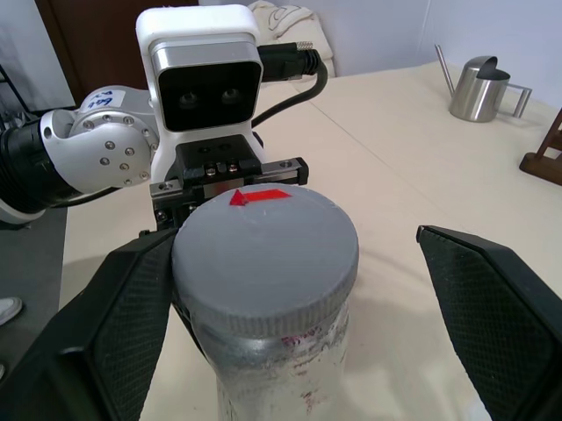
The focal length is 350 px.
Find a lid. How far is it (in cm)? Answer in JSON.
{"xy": [264, 267], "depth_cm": 8.4}
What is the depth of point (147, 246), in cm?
7.9
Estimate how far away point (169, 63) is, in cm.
12.5
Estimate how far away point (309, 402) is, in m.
0.106
